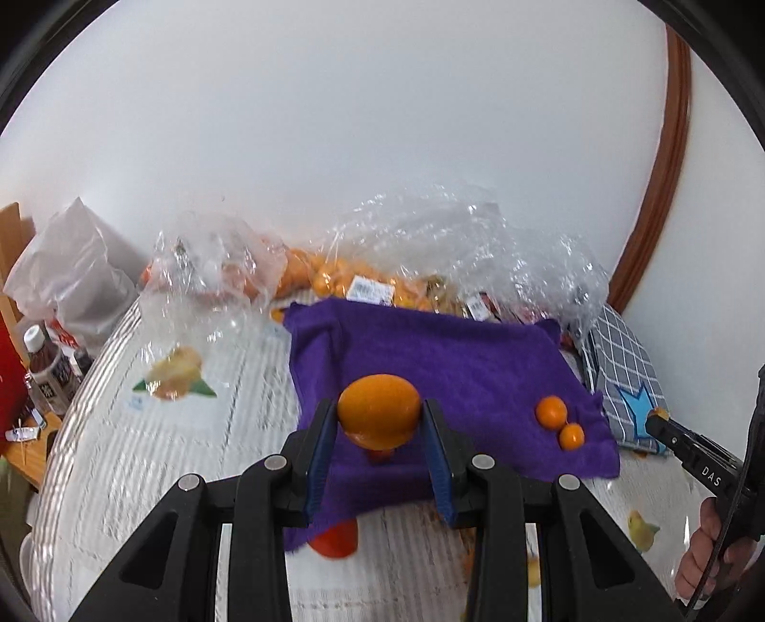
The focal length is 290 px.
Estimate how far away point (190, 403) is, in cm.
21.7
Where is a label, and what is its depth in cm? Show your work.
Position in the image: (365, 290)
Endpoints: (350, 286), (392, 298)
Apparent span = sqrt((392 - 350)**2 + (298 - 286)**2) = 44 px
Actual span ~ 5.8 cm
Distance from the camera = focal length * actual span / apparent span = 290 * 5.8 / 44 = 38.2 cm
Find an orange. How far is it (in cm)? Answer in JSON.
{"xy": [551, 409], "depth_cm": 28.2}
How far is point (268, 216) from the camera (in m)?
0.408
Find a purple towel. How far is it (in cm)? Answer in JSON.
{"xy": [487, 374], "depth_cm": 34.4}
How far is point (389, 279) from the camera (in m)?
0.402
